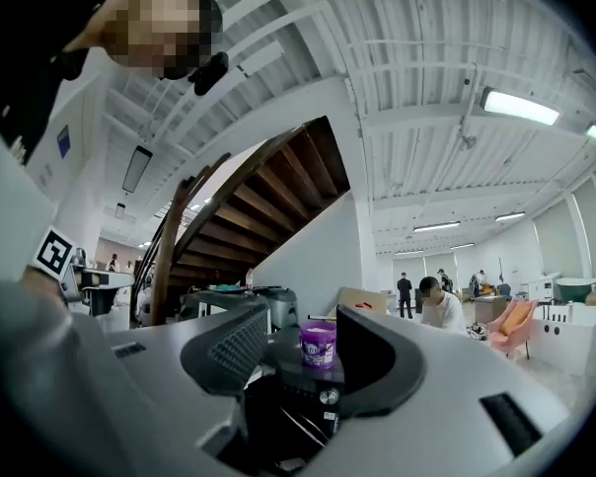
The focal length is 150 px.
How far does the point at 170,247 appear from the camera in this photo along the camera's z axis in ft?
4.567

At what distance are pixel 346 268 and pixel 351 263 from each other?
9.0cm

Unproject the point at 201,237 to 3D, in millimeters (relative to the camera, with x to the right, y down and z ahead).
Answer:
(-1098, -7, 1542)

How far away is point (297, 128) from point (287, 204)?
2.804 ft

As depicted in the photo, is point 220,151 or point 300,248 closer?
point 220,151

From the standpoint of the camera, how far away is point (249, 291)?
3.946ft

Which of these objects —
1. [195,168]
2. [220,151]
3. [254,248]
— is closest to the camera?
[220,151]

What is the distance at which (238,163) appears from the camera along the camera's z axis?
4.155 ft

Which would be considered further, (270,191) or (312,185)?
(312,185)

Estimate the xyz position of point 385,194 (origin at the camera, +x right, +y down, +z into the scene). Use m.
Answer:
(1.464, -0.742, 2.234)

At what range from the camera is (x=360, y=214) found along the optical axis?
2103mm

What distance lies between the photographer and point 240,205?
58.11 inches

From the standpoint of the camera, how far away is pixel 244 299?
0.971 m

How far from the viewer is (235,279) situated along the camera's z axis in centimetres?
235.3

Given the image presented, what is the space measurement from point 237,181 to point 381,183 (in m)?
1.954

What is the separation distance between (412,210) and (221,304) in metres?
3.422

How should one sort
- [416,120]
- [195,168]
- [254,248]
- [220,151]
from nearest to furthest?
1. [416,120]
2. [220,151]
3. [195,168]
4. [254,248]

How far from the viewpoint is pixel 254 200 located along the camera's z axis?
4.708 ft

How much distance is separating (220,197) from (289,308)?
1.346 m

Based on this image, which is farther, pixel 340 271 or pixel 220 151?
pixel 340 271

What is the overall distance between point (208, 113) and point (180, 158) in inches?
33.54

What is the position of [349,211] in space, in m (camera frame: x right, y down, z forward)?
(0.722, -0.371, 1.997)

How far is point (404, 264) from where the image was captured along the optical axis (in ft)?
14.476
